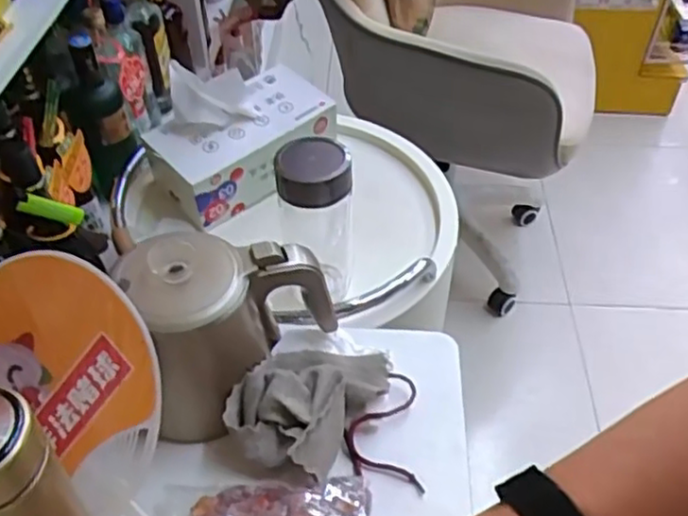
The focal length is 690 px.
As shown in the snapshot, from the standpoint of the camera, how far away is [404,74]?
1121mm

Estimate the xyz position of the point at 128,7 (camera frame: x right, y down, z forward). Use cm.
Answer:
(-34.4, -40.0, 109.8)

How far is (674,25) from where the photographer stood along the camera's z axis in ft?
6.029

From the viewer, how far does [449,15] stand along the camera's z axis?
4.813 ft

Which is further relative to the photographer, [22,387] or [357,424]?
[357,424]

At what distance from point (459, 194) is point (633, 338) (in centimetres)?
50.1

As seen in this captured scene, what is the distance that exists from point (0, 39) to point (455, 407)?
551 millimetres

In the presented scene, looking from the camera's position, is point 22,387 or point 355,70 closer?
point 22,387

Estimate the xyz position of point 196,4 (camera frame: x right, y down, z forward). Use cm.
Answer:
(-26.8, -46.0, 124.8)

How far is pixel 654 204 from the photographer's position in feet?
5.844

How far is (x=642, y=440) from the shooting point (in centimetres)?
29.3

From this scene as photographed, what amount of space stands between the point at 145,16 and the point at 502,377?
98.3 cm

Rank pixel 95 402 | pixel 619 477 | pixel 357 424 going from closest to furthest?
pixel 619 477
pixel 95 402
pixel 357 424

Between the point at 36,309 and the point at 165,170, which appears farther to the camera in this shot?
the point at 165,170

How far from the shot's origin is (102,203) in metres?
0.982

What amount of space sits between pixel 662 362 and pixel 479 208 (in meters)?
0.528

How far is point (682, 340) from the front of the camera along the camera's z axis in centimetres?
146.5

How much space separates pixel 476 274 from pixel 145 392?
42.10 inches

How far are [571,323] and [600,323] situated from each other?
0.063 metres

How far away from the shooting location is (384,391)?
603 mm

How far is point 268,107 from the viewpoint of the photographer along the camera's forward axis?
0.893m

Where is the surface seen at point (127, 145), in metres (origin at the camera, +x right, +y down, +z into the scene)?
(-0.314, -0.163, 0.996)

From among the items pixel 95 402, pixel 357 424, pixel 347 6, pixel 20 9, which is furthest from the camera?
pixel 347 6
